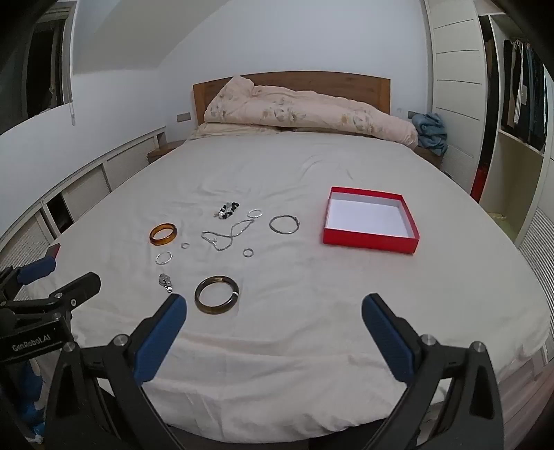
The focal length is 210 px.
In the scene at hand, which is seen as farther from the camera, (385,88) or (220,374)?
(385,88)

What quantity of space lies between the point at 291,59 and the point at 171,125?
4.665ft

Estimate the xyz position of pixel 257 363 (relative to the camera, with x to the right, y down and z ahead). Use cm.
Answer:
(-2.2, 17.1, 23.9)

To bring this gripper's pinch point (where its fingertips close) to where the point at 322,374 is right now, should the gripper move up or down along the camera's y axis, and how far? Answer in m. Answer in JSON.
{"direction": "down", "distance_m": 0.141}

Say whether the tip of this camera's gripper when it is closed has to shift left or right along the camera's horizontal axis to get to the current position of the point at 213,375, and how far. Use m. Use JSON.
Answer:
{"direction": "left", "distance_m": 0.080}

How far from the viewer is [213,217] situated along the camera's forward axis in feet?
1.760

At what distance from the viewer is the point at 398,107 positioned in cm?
150.8

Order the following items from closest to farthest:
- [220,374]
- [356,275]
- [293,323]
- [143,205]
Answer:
[220,374] < [293,323] < [356,275] < [143,205]

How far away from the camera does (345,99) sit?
1449mm

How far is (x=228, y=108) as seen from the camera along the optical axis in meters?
1.436

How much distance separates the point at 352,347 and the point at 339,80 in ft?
6.446

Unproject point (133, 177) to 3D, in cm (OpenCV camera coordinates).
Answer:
(-76.9, -30.3, 95.2)

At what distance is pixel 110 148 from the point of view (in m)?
1.248

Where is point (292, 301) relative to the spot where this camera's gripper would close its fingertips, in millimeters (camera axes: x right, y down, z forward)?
(29, 71, 190)

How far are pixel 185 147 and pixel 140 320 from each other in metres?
1.355

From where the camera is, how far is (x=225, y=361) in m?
0.241

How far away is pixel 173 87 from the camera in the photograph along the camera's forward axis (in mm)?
1639

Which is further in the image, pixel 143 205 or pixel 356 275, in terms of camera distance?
pixel 143 205

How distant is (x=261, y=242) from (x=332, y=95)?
5.679 feet

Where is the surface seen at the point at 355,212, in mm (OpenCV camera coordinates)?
(208, -51, 511)

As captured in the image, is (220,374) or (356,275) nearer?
(220,374)

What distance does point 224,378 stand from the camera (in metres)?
0.221

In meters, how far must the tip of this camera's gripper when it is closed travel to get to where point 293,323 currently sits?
0.187

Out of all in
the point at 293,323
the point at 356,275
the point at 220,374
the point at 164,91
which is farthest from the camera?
the point at 164,91

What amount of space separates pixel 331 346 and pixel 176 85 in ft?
7.947

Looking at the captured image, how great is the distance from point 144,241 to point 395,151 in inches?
50.77

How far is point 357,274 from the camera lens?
0.352 metres
